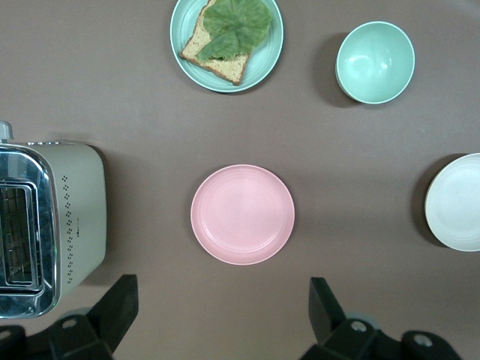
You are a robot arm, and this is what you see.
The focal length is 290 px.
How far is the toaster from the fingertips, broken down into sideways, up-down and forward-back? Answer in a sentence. In gripper coordinates, the offset from the fingertips to the toaster is 25.1 cm to the left, 4.5 cm up and 23.7 cm forward.
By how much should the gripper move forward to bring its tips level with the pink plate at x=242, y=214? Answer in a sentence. Along where the gripper points, the separation between its tips and the pink plate is 41.3 cm.
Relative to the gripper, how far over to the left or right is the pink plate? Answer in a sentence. Measured left/right from the fingertips, the pink plate sits 1.0 cm to the right.
